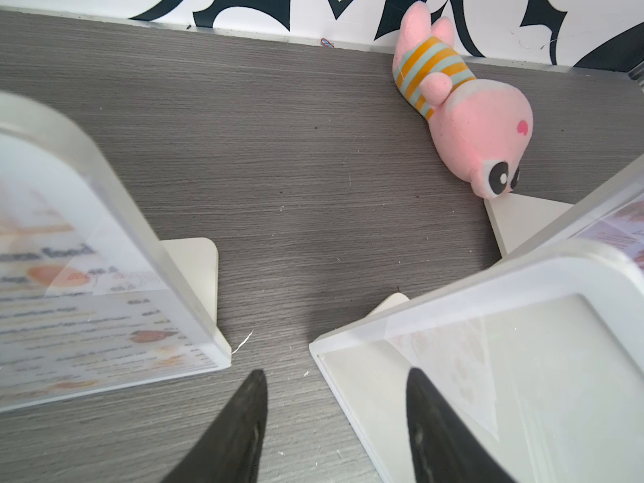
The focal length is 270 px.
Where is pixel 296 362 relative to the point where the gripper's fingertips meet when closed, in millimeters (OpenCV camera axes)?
(-25, 50, 142)

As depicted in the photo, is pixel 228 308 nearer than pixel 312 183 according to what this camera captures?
Yes

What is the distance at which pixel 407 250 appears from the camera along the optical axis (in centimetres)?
28.6

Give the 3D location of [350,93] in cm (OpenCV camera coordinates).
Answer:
(3.7, -17.5, 33.3)

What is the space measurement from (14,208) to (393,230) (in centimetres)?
27.1

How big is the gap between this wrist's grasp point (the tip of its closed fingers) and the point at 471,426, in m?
0.073

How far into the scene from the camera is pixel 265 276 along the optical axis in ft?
0.834

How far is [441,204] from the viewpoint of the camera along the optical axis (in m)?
0.309

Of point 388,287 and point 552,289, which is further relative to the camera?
point 388,287

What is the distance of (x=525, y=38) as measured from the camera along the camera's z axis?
40.6cm

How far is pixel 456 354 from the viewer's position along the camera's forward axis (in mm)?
109

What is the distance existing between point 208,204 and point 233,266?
0.063 meters

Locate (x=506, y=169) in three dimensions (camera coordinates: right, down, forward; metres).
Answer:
(0.185, -0.067, 0.260)

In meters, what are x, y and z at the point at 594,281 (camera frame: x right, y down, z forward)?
(0.070, 0.010, 0.067)

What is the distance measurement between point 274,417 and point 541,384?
198 mm

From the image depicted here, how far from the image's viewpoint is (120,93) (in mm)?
282

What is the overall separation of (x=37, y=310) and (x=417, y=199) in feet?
0.991

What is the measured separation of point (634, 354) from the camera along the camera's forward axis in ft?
0.221

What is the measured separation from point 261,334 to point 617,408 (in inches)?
8.51

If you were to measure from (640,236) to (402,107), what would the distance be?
260mm

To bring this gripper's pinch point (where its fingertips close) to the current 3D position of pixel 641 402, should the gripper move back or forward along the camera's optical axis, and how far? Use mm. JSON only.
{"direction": "back", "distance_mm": 26}

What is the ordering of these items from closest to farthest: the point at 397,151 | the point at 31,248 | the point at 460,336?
the point at 31,248
the point at 460,336
the point at 397,151

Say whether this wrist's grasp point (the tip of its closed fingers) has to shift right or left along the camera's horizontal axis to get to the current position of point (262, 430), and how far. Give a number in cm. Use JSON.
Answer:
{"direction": "left", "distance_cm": 2.4}

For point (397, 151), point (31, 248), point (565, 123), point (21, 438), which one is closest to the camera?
point (31, 248)

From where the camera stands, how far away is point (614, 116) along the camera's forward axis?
1.365 ft

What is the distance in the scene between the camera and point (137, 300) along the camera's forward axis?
0.106m

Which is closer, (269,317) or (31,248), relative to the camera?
(31,248)
